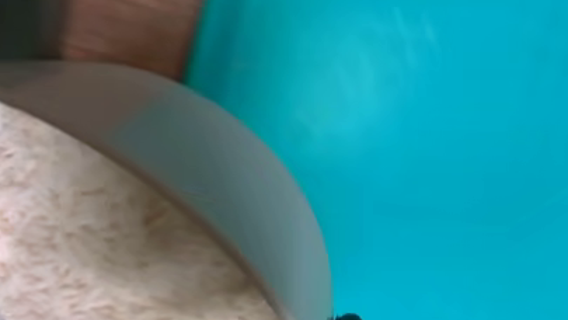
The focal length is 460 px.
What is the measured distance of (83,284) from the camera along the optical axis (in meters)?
0.12

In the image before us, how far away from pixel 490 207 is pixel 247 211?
19.4cm

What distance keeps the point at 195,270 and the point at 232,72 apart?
12.1 centimetres

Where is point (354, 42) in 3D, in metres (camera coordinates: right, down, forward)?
(0.034, -0.056, 0.216)

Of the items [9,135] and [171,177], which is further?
[9,135]

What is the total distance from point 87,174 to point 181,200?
0.05 metres

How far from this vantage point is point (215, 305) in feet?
0.38

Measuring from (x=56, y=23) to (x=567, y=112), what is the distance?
0.25m

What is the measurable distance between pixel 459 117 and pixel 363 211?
0.223ft

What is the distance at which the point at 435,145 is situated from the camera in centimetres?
22.6

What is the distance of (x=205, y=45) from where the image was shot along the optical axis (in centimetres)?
21.0

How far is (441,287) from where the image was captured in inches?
9.32

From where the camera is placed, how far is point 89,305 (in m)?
0.12

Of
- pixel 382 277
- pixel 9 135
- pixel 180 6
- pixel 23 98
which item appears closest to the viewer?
pixel 23 98

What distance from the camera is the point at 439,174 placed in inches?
8.97

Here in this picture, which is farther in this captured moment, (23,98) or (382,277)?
(382,277)

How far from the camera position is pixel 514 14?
0.22 metres

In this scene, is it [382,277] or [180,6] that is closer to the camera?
[180,6]

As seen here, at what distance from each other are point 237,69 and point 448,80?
0.338 feet

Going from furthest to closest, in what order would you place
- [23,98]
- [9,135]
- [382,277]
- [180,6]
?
[382,277], [180,6], [9,135], [23,98]

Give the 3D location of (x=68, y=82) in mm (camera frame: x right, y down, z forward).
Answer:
(-35, -13, 78)

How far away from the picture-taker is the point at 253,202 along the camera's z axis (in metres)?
0.08

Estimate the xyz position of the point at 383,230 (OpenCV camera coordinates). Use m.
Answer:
(0.051, 0.036, 0.230)
